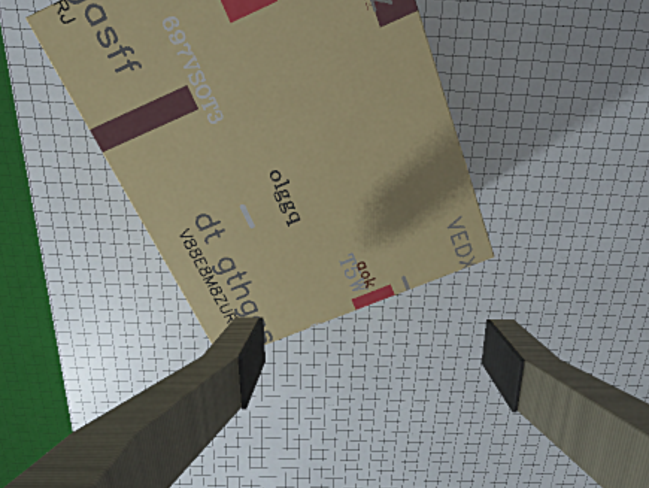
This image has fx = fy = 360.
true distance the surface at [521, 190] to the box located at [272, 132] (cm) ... 18.2
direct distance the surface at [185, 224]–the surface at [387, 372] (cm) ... 19.6
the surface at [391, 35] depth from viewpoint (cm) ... 13.4
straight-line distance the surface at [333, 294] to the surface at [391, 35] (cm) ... 10.7
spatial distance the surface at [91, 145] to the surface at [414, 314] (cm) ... 24.7
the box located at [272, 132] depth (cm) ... 14.5
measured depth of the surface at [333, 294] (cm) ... 16.1
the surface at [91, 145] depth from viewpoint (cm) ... 24.3
